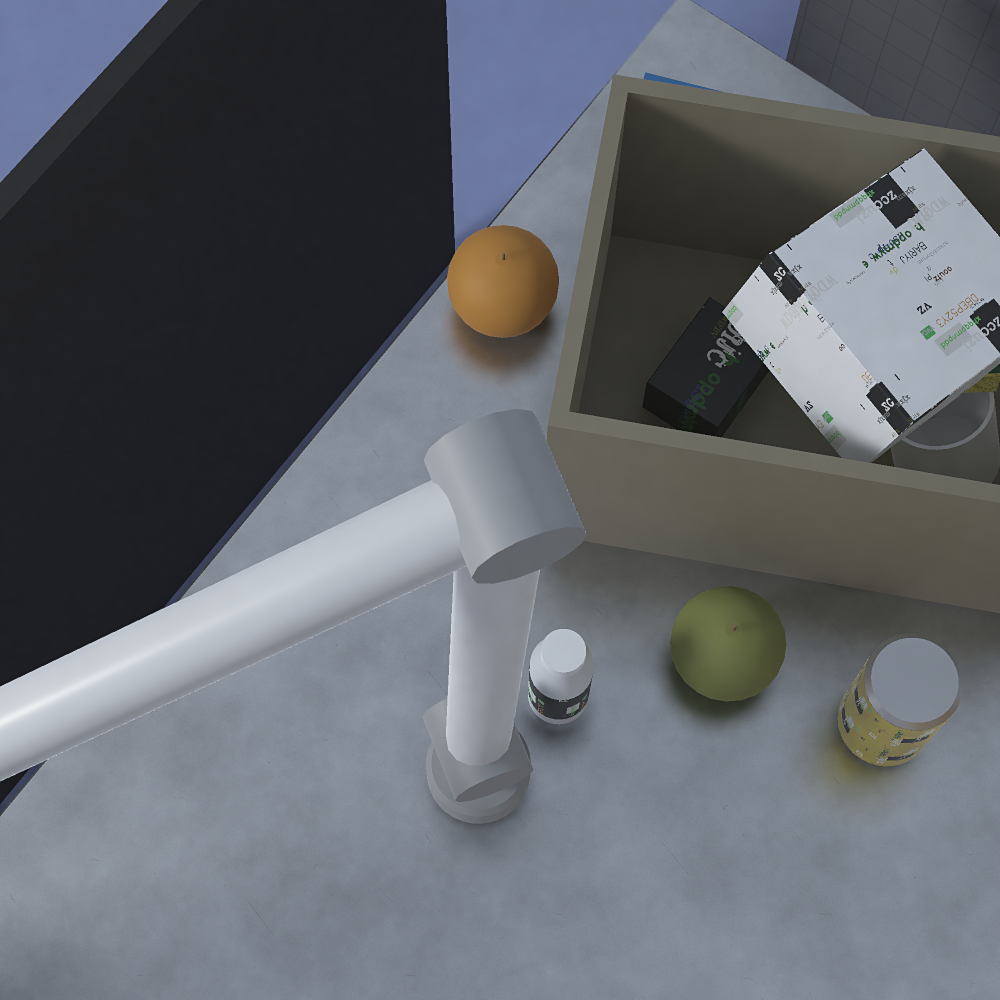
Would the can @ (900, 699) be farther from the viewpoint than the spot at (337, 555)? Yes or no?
Yes.
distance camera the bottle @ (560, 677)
Approximately 1.43 m.
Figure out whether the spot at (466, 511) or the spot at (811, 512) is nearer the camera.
The spot at (466, 511).
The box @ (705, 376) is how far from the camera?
Approximately 1.56 m.
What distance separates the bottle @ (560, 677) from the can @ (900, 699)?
Approximately 0.23 m.
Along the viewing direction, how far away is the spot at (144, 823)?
Approximately 1.50 m.
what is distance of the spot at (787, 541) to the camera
Approximately 1.49 m.
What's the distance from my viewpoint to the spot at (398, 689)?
Approximately 1.53 m.
